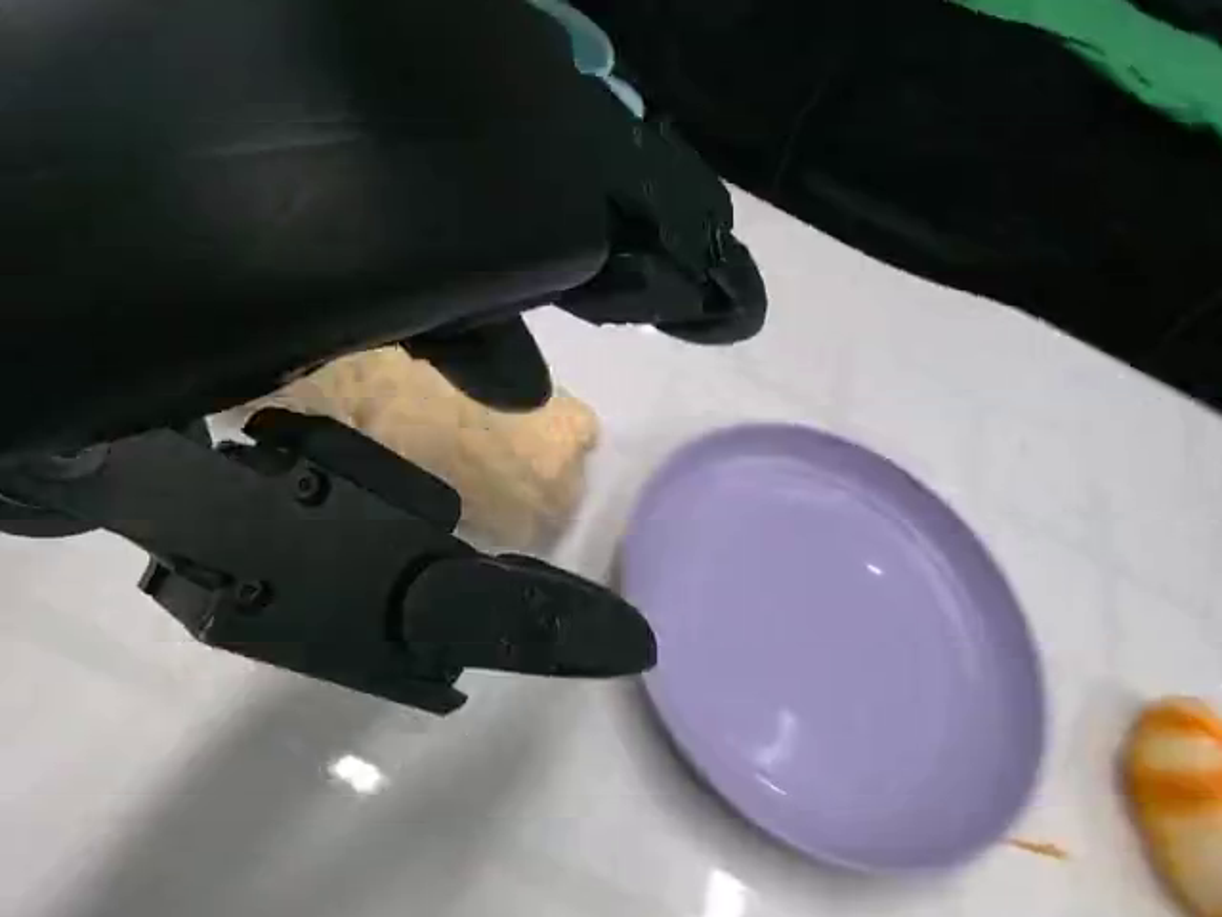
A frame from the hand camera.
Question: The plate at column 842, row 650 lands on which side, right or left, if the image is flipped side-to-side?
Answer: left

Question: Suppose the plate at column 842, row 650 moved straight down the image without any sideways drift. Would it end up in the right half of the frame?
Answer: yes

